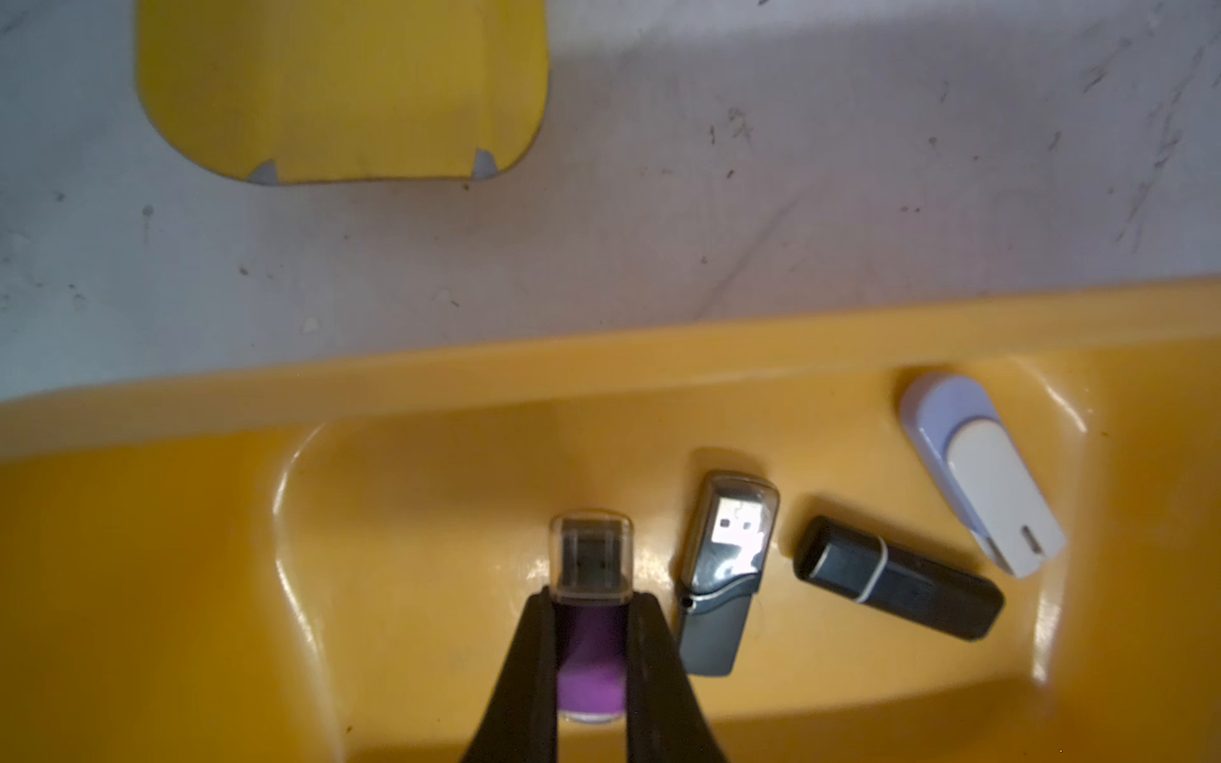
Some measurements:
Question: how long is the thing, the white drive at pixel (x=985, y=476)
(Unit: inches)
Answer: 2.3

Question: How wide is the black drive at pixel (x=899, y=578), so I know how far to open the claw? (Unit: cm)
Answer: 1.7

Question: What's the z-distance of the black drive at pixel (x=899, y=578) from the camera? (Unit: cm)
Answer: 11.1

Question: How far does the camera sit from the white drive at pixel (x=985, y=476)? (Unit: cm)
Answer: 10.5

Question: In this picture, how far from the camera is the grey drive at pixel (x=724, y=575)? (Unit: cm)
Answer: 11.1

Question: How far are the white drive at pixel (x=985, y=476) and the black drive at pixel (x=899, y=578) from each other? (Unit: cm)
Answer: 3.2

